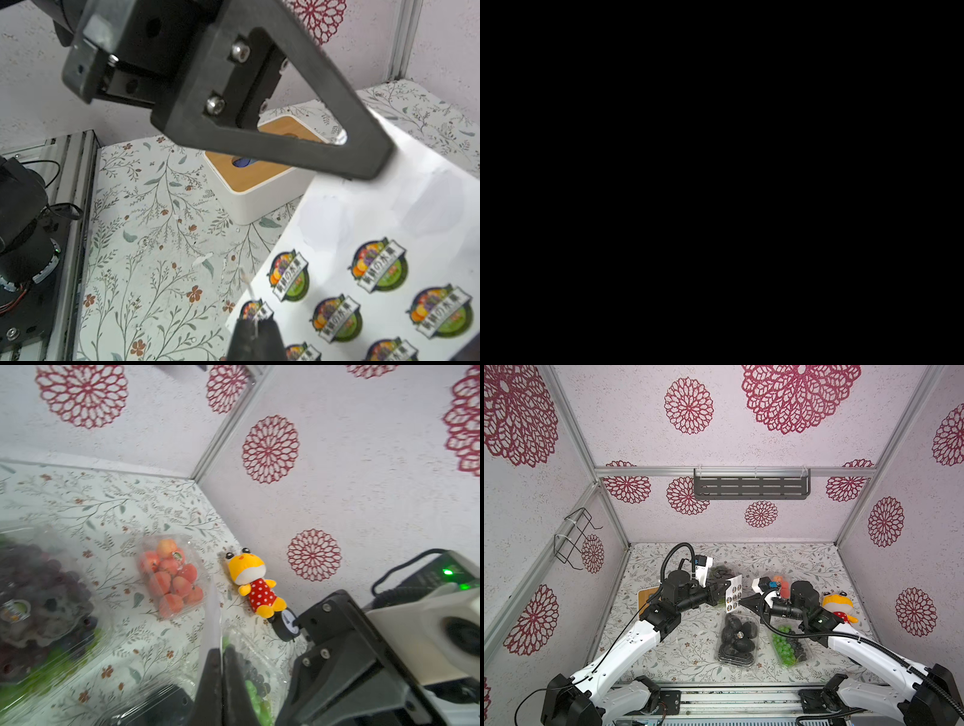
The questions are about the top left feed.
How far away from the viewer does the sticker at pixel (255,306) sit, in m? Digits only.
0.137

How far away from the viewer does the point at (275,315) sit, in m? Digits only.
0.132

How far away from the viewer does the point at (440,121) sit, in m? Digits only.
0.621

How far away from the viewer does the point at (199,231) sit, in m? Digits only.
0.485

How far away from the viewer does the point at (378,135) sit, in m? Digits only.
0.105

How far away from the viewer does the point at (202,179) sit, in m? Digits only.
0.562

